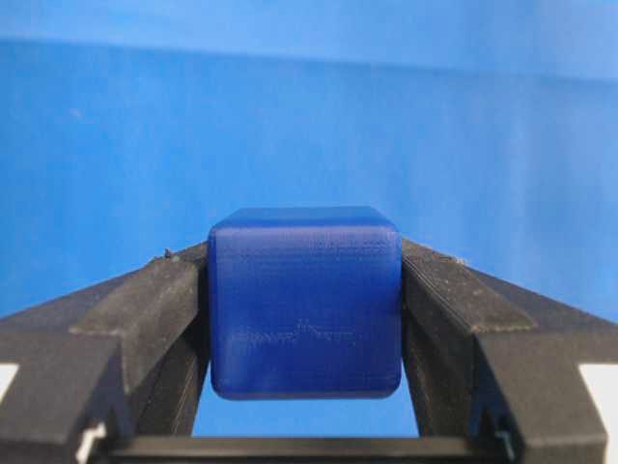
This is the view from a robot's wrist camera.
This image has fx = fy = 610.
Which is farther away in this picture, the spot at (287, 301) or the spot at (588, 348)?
The spot at (287, 301)

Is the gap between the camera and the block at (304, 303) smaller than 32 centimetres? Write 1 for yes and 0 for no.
1

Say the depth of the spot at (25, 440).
8.5 centimetres

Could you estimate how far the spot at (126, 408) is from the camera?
9.9 centimetres

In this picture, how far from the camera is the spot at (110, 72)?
34.6 centimetres

